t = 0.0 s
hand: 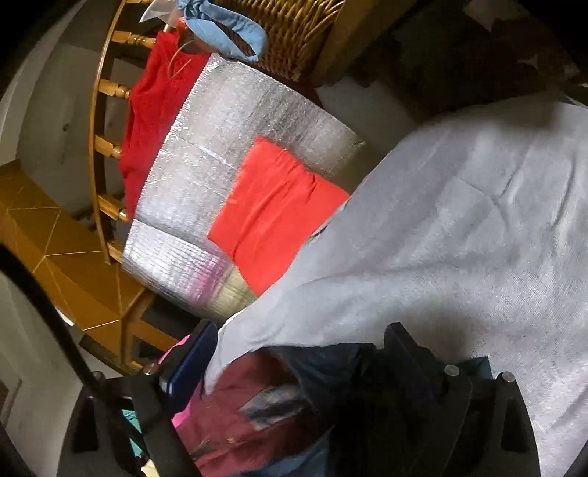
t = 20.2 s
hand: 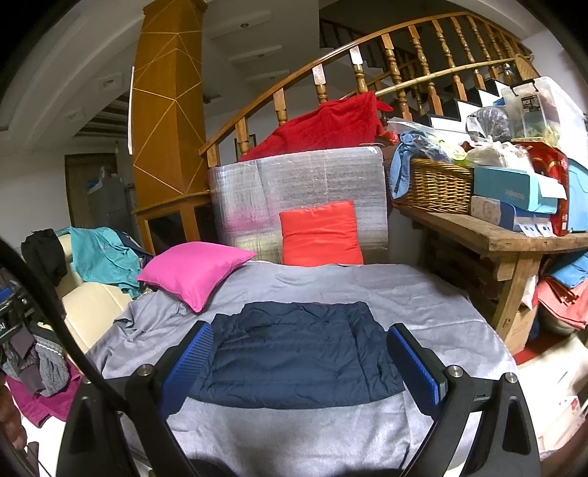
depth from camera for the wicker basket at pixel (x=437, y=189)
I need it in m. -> 0.726 metres
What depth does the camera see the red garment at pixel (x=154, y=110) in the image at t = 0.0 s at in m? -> 0.560 metres
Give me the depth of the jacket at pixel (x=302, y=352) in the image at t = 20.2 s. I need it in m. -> 0.450 metres
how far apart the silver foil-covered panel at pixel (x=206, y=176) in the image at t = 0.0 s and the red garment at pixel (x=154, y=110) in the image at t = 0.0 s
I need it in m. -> 0.353 metres
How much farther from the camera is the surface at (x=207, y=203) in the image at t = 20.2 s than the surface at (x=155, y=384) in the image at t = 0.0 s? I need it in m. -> 1.222 metres
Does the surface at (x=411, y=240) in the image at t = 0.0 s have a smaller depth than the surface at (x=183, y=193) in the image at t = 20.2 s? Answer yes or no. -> Yes
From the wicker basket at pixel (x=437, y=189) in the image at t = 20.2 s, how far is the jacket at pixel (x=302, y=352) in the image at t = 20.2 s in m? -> 0.761 metres
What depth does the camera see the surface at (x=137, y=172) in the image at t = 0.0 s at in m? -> 0.658 metres
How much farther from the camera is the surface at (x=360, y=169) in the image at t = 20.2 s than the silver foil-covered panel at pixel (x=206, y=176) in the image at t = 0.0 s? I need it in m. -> 0.417 metres
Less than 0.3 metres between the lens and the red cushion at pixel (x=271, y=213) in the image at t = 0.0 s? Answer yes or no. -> No
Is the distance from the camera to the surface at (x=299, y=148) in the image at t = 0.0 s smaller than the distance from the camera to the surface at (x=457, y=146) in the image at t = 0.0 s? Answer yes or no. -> No
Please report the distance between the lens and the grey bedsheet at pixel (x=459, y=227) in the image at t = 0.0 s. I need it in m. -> 0.178 metres
